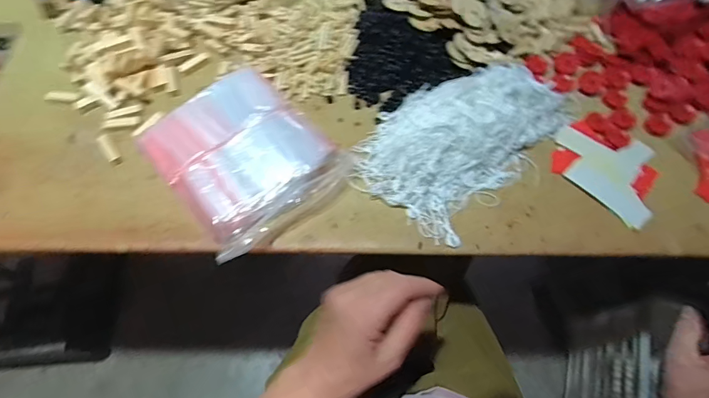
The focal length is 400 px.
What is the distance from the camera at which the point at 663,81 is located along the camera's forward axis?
0.444 meters

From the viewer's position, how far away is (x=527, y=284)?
3.463ft

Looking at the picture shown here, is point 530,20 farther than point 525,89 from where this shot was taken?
Yes

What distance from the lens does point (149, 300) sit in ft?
3.651

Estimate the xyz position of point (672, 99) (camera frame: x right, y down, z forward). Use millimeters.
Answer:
(354, -110, 450)

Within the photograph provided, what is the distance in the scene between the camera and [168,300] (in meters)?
1.107

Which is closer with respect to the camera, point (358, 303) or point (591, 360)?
point (358, 303)

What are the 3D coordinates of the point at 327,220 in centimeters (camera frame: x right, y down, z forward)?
(-2.9, 2.3, 43.7)

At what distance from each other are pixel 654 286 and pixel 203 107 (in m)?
0.844

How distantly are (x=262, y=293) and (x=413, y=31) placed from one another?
0.775 metres

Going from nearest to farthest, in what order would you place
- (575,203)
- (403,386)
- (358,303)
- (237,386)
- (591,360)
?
1. (358,303)
2. (575,203)
3. (403,386)
4. (591,360)
5. (237,386)

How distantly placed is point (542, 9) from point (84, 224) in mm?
605

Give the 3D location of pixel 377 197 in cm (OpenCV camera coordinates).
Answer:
(2.5, -0.2, 45.0)

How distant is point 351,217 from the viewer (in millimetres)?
439

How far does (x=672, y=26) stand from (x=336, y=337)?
1.509 feet

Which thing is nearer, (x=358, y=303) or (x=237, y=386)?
(x=358, y=303)

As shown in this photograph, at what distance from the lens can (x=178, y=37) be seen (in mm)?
532

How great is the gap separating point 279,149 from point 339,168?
0.231 ft

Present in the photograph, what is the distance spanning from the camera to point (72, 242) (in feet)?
1.416

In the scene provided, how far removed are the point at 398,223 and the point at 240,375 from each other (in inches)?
32.91

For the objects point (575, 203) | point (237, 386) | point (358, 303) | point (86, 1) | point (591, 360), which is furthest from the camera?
point (237, 386)

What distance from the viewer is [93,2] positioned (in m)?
0.558

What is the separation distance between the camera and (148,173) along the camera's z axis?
0.458m
